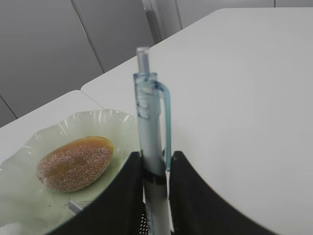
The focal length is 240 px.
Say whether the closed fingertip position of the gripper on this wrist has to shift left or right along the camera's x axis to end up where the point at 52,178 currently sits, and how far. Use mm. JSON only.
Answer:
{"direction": "left", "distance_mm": 141}

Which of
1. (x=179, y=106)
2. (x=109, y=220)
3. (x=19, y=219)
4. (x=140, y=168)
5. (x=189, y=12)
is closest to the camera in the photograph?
(x=109, y=220)

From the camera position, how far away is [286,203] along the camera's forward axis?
0.251 metres

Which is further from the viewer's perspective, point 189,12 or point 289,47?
point 189,12

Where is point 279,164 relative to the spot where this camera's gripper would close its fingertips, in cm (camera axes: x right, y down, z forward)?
(14.9, 4.2, 17.1)

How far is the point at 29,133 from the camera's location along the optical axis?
541 millimetres

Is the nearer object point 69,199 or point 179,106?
point 69,199

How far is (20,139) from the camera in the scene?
531 mm

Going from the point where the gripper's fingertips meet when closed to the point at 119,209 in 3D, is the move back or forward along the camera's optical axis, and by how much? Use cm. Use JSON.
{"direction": "back", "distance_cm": 5.0}

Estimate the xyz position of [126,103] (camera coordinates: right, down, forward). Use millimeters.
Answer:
(-69, -10, 527)

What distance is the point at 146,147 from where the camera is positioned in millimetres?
108

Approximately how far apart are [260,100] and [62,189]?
334mm

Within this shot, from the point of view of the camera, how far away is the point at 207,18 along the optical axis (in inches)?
34.12

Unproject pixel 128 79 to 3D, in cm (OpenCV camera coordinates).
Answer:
(-7.7, -7.7, 63.4)

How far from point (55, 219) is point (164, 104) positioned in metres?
0.266

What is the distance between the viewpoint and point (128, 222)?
0.066m

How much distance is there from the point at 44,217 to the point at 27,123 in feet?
1.094

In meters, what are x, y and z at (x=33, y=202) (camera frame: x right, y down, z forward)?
(-0.179, 0.135, 0.347)

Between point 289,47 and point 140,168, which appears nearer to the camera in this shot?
point 140,168

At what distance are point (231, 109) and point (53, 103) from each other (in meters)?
0.466

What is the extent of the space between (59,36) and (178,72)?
64.9 cm

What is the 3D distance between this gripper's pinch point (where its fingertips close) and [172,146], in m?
0.257

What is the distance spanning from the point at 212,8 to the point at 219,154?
2.582ft

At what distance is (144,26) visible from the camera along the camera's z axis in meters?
1.267

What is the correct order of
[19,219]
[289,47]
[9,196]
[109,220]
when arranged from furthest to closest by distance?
1. [289,47]
2. [9,196]
3. [19,219]
4. [109,220]

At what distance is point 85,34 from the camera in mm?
1057

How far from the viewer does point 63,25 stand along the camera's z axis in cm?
98.7
